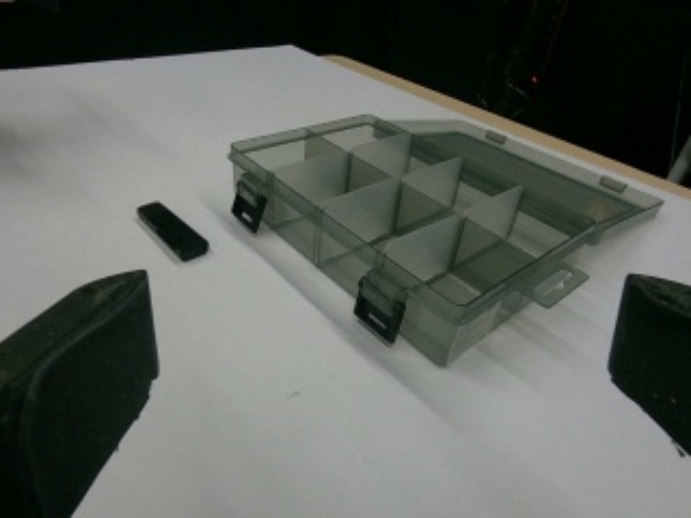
1. Need the camera-distance difference: the spot at column 29, row 288 minus the spot at column 214, row 374.
A: 5 cm B: 7 cm C: 3 cm D: 10 cm
C: 3 cm
2. Need the camera-distance difference: the spot at column 545, row 33 minus the spot at column 93, row 454.
A: 87 cm B: 167 cm
B: 167 cm
3. Need the camera-distance difference: the spot at column 642, row 454 minus the spot at column 640, row 372.
A: 24 cm B: 49 cm C: 12 cm D: 6 cm
C: 12 cm
4. Tell me the distance between the camera and the spot at column 245, row 305.
A: 25 cm B: 87 cm C: 46 cm D: 13 cm
A: 25 cm
5. I'm wondering how far the spot at column 245, row 305 is from the spot at column 29, row 288.
A: 22 cm B: 16 cm C: 11 cm
C: 11 cm
6. For the log: distance between the spot at column 642, row 454 and the spot at column 545, row 33?
A: 354 cm B: 658 cm C: 190 cm D: 102 cm
C: 190 cm
